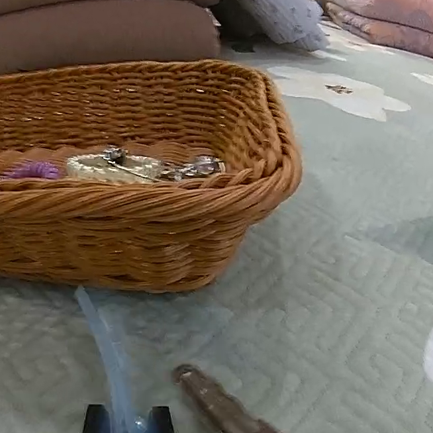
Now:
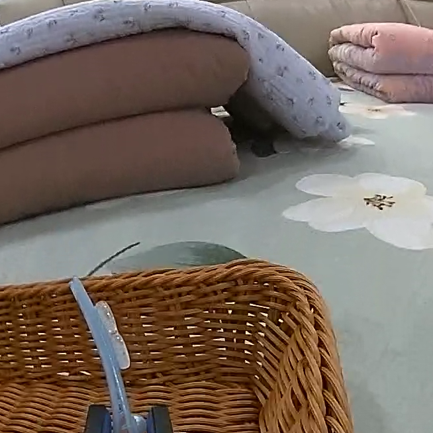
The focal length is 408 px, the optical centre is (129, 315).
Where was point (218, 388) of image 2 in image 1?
[185, 147]
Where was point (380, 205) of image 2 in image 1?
[339, 91]
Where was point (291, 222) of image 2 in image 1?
hidden
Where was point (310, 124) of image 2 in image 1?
[288, 31]
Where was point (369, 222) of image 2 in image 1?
[326, 97]
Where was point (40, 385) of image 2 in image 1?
[34, 150]
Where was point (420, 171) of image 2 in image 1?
[384, 83]
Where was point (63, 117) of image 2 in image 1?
out of view
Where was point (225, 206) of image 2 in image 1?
hidden
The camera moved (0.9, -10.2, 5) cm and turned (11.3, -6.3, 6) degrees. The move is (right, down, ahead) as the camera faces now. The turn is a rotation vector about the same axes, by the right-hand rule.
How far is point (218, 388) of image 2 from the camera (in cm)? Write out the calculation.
Same point in image 1: (185, 147)
Lens distortion: too large to triangulate
Estimated depth ≈ 21.0 cm
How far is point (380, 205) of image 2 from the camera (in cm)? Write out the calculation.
Same point in image 1: (339, 91)
Lens distortion: too large to triangulate
Estimated depth ≈ 35.1 cm
